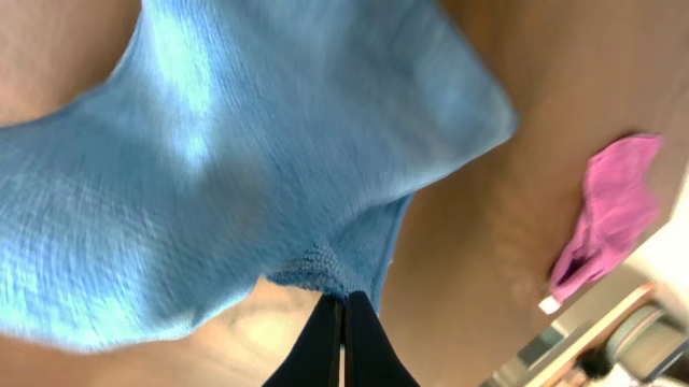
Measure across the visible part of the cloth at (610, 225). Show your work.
True size ≈ 19.5 cm
Opposite edges: (592, 280), (641, 134)
Size in pixels = √((641 − 592)² + (280 − 134)²) = 154 px
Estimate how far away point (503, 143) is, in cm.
28.9
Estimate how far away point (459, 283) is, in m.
0.385
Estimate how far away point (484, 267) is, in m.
0.393
